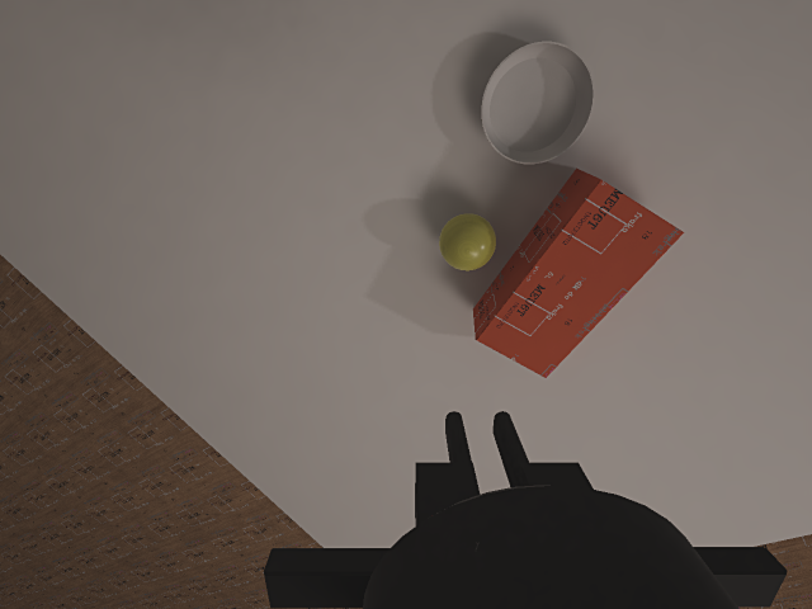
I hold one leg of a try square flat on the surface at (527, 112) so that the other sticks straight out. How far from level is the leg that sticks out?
~90 deg
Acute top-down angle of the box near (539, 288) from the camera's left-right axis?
~61 deg
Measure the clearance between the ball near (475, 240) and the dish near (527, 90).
~4.3 cm
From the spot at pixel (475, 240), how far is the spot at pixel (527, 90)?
~10.5 cm
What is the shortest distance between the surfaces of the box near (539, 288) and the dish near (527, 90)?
~1.9 cm
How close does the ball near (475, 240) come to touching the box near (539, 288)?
~2.0 cm
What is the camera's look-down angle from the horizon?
~63 deg
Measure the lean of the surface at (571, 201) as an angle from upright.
~0 deg
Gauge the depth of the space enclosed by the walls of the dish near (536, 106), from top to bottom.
~1.7 cm
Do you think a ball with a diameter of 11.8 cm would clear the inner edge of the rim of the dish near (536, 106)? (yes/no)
no
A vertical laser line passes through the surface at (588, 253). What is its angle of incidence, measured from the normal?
~0 deg
